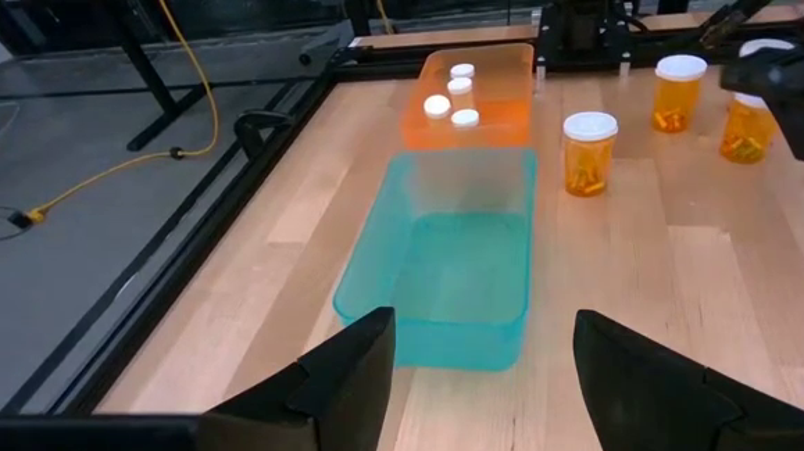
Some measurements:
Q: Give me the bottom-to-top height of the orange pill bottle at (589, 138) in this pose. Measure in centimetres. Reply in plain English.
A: The orange pill bottle at (589, 138) stands 7.0 cm high.
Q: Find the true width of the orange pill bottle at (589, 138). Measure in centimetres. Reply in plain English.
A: The orange pill bottle at (589, 138) has a width of 4.0 cm.
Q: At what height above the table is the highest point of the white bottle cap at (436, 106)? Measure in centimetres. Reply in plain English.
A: Measured up from the table, the highest point of the white bottle cap at (436, 106) is at 6.9 cm.
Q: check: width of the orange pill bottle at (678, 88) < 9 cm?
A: yes
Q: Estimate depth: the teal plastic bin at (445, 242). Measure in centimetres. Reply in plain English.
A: The camera is separated from the teal plastic bin at (445, 242) by 41.3 cm.
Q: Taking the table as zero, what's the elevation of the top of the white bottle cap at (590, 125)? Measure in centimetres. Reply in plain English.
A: Measured up from the table, the highest point of the white bottle cap at (590, 125) is at 7.0 cm.
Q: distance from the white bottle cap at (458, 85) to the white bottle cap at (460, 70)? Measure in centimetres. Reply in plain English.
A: distance from the white bottle cap at (458, 85) to the white bottle cap at (460, 70) is roughly 3.6 cm
